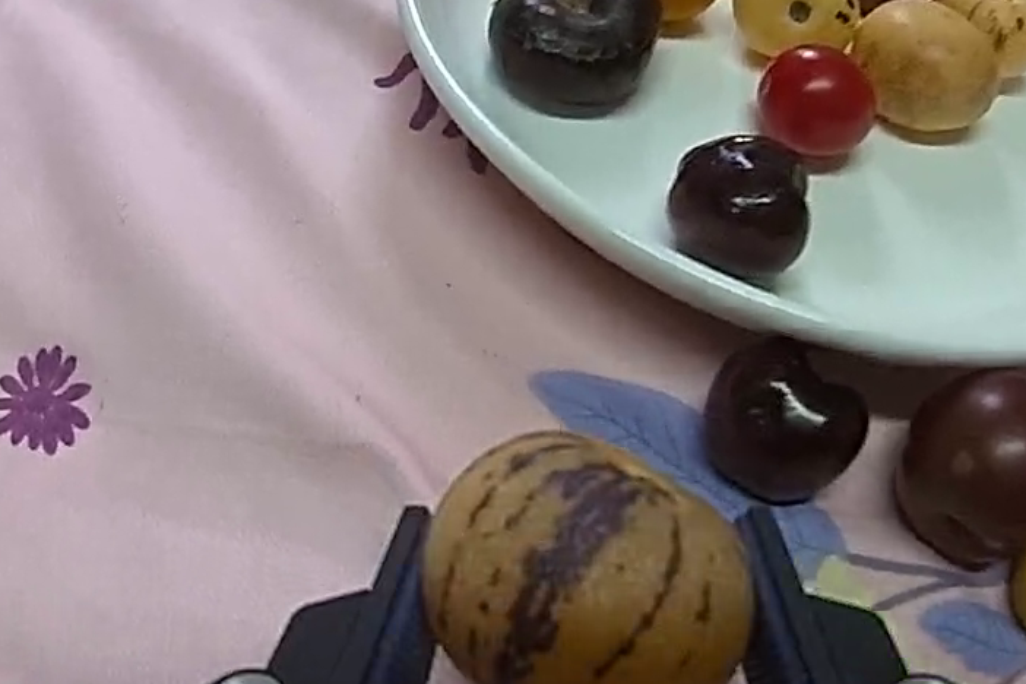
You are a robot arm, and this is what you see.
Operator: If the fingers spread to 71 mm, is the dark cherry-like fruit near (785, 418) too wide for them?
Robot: No.
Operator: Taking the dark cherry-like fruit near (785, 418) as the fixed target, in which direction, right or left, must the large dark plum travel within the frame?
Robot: left
